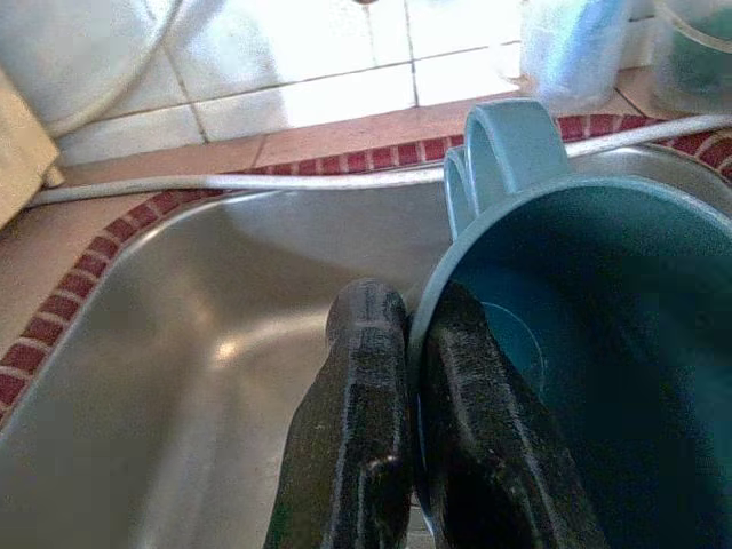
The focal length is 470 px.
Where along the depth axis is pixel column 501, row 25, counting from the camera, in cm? 33.9 centimeters.
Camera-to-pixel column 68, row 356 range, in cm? 26.2 centimeters.
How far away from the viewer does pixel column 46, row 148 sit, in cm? 36.4 centimeters.
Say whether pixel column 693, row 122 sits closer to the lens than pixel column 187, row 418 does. Yep.
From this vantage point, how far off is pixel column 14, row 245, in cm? 32.4 centimeters.
